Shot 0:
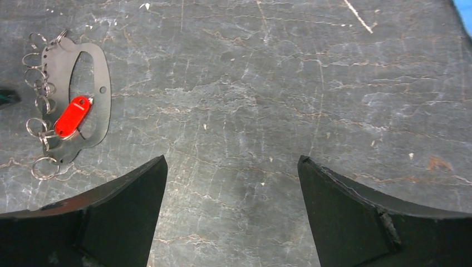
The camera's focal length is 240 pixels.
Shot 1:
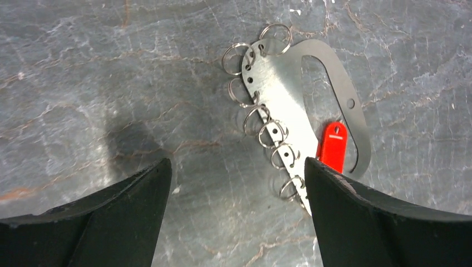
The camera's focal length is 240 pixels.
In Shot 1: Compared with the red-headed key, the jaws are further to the left in the image.
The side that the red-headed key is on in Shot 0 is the left.
